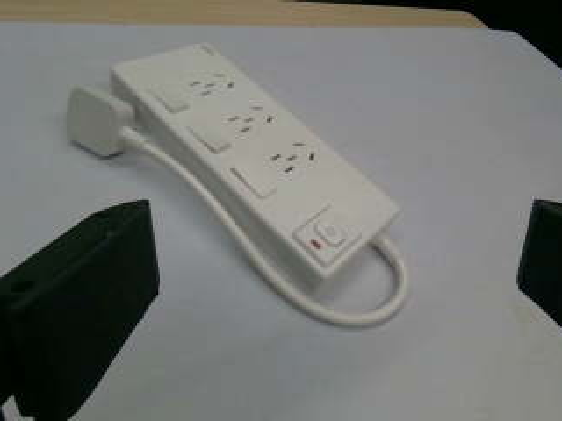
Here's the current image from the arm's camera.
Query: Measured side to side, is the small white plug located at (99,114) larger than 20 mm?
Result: yes
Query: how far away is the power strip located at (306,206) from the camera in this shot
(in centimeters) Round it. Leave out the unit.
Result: 24
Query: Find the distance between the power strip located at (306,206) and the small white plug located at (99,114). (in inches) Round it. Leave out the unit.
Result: 5
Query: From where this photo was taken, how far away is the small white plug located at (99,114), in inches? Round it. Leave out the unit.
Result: 9
